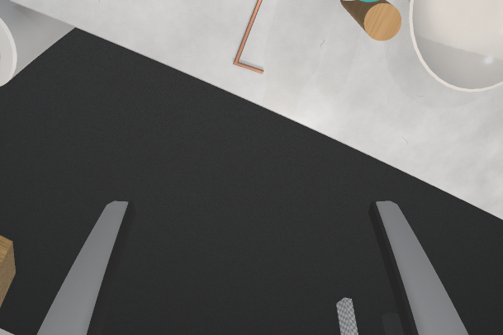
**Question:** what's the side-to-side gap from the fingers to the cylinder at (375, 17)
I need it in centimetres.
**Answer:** 8.2 centimetres to the right

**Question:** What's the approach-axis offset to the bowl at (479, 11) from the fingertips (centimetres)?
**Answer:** 23.0 centimetres

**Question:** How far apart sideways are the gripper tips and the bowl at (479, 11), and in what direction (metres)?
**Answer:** 0.216 metres to the right

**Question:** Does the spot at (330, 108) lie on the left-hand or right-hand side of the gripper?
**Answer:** Right

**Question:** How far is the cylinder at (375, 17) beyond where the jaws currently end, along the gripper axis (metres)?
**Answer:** 0.159 metres

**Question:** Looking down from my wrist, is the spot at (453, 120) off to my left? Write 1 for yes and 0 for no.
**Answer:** 0

